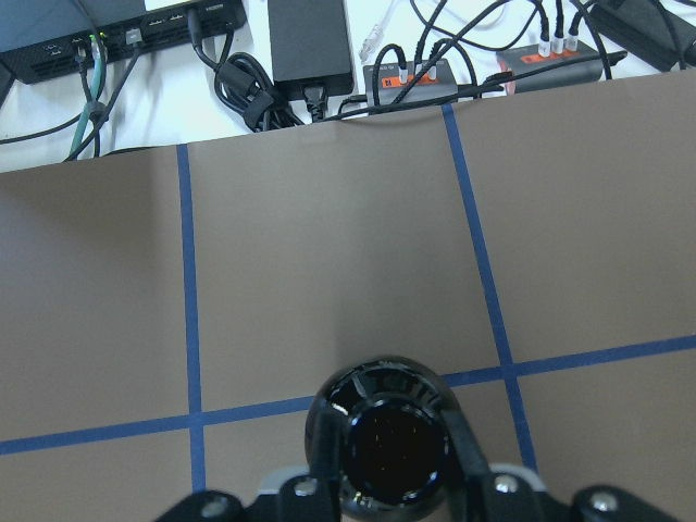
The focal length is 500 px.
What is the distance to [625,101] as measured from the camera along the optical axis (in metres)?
0.449

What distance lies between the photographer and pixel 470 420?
1.225ft

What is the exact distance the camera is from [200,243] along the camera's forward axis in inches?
16.64

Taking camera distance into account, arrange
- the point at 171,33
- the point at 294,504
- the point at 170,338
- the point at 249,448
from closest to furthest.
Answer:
1. the point at 294,504
2. the point at 249,448
3. the point at 170,338
4. the point at 171,33

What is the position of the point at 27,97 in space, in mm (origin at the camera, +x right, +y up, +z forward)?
(-362, 181, 558)

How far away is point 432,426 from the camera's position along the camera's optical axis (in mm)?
152

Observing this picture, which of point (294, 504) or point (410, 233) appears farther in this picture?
point (410, 233)

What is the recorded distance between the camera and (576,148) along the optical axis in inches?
17.22

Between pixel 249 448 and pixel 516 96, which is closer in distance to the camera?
pixel 249 448

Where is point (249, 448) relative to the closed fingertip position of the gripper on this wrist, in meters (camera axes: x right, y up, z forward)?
(-0.088, -0.081, 0.212)

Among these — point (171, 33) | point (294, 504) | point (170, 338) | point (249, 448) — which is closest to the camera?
point (294, 504)

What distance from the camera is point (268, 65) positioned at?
0.558 meters

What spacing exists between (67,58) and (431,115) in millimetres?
402

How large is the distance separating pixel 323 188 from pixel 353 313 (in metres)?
0.113

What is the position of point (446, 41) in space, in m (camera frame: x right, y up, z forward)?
(0.091, 0.213, 0.491)

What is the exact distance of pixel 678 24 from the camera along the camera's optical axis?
20.69 inches

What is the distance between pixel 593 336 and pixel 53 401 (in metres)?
0.420

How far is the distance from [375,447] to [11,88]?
0.619m

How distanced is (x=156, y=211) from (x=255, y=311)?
0.126 meters

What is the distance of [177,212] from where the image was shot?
0.432m

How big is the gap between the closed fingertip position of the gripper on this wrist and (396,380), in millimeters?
34

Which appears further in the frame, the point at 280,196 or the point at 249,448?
the point at 280,196

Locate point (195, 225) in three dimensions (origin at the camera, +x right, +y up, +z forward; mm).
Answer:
(-134, 29, 428)

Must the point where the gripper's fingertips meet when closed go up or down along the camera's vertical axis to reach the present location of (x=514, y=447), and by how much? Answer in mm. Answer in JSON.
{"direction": "down", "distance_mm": 78}

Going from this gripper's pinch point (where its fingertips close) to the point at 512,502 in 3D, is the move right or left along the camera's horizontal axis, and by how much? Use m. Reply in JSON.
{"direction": "right", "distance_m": 0.022}

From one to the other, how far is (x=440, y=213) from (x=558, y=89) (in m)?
0.165

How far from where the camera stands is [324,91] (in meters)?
0.527
